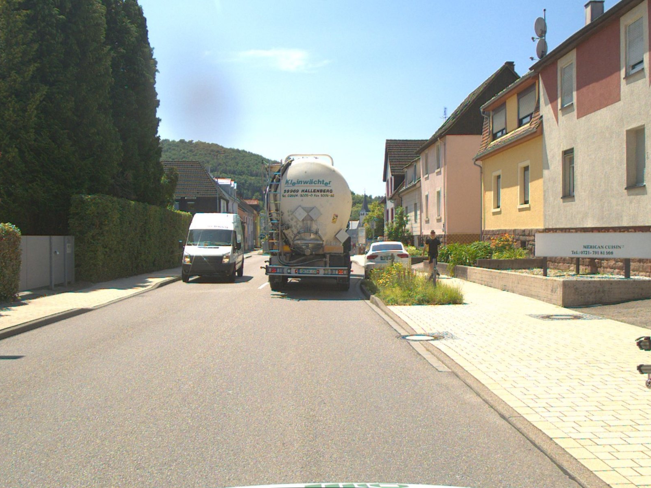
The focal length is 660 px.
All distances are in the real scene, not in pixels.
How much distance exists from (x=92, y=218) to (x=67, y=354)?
13177mm

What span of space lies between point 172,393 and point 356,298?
11.4 metres

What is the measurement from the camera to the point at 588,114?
64.0 ft

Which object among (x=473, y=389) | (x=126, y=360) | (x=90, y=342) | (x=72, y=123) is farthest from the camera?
(x=72, y=123)

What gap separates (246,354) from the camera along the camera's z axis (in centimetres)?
893

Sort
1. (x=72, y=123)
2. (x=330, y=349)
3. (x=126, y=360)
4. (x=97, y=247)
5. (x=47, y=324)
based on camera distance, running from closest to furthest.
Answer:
(x=126, y=360), (x=330, y=349), (x=47, y=324), (x=97, y=247), (x=72, y=123)

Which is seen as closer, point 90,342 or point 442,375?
point 442,375

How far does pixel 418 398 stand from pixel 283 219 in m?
12.2

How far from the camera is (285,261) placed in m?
18.2

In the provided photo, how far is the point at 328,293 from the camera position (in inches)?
759

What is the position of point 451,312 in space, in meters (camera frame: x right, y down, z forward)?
(2.59, 1.34, 13.51)

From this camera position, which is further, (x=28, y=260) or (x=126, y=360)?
(x=28, y=260)

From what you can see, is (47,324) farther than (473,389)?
Yes

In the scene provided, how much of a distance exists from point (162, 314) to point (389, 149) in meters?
52.0

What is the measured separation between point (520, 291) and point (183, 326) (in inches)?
374

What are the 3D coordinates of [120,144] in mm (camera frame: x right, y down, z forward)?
(-8132, -3733, 25947)

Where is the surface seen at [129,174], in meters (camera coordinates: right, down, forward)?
(-8.26, -2.81, 27.61)

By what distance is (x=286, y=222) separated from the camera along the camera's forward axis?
18183 millimetres

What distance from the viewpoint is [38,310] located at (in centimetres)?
1342

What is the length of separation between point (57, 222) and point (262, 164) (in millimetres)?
12110

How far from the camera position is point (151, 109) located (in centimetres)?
3070

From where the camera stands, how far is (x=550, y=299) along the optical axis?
49.9 feet

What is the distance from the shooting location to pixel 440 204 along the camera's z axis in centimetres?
4098
